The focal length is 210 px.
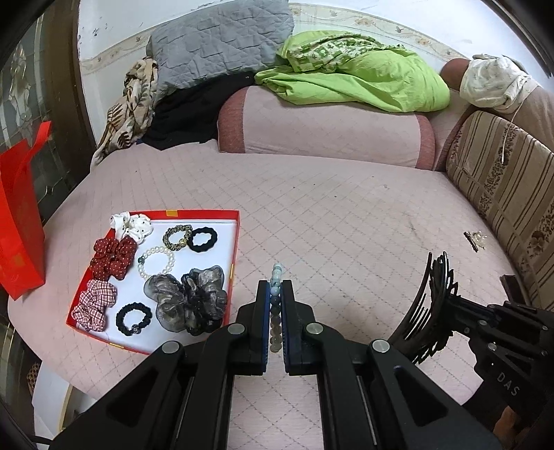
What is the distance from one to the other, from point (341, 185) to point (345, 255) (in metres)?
0.23

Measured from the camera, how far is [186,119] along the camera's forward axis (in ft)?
2.09

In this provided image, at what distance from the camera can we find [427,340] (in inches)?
4.53

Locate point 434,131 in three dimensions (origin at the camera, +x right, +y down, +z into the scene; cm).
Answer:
(62.8, -39.7, 60.0)

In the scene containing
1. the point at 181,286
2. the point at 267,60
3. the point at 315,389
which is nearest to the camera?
the point at 315,389

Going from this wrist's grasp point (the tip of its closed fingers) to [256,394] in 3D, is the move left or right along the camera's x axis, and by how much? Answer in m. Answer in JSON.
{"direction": "left", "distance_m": 0.022}

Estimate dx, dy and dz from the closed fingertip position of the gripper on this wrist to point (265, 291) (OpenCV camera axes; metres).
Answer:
(-0.005, -0.006, -0.029)

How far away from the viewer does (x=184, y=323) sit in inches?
7.97

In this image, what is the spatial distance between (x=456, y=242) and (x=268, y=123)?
2.055 feet

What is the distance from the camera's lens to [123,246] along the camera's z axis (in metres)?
0.29

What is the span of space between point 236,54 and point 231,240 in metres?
0.69

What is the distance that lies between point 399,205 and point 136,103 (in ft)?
3.13

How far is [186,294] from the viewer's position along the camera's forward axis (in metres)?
0.24

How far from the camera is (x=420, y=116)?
1.921ft

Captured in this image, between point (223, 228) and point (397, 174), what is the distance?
1.796 feet

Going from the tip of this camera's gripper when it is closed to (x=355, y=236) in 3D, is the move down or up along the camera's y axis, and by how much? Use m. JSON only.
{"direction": "up", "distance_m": 0.026}

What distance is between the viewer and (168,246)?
333 millimetres

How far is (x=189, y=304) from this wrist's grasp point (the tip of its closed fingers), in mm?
144

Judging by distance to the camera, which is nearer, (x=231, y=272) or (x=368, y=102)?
(x=231, y=272)

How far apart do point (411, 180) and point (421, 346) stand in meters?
0.59

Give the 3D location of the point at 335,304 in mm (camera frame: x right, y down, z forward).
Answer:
(84, 103, 281)

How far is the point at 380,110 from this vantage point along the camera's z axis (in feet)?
1.90

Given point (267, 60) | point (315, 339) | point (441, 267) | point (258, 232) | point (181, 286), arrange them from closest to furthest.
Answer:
1. point (315, 339)
2. point (441, 267)
3. point (181, 286)
4. point (258, 232)
5. point (267, 60)

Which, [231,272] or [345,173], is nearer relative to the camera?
[231,272]

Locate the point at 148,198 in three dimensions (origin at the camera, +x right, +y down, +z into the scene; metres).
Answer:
(-0.315, -0.082, 0.455)

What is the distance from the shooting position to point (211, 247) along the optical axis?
0.34m

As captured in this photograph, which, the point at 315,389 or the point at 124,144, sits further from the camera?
the point at 124,144
